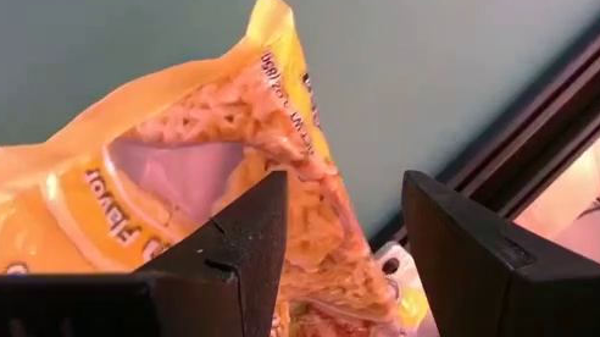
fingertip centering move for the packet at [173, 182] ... Left: 5 cm, then up: 1 cm
